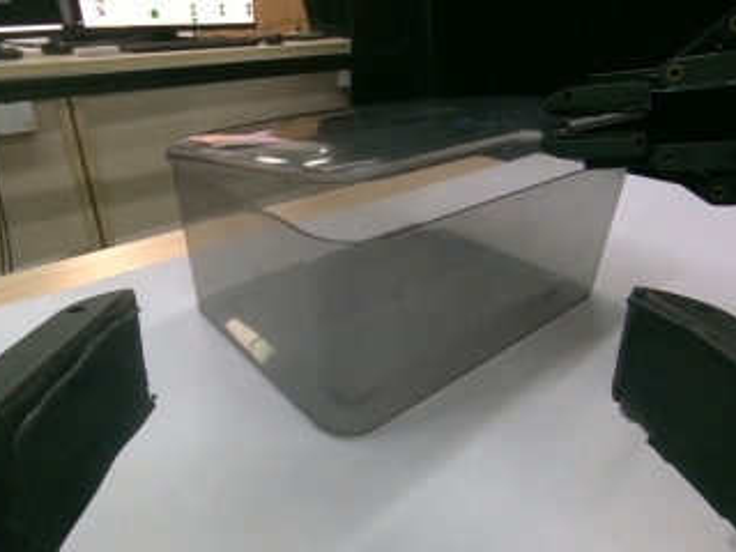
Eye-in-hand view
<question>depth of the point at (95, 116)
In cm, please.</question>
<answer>127.6 cm.</answer>
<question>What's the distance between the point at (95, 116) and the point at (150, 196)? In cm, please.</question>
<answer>27.6 cm.</answer>
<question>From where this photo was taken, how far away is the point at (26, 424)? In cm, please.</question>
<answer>5.7 cm.</answer>
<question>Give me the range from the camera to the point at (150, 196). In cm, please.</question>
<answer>146.6 cm.</answer>
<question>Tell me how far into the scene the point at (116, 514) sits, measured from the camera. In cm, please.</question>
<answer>18.7 cm.</answer>
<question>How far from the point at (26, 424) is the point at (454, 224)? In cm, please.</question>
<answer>17.5 cm.</answer>
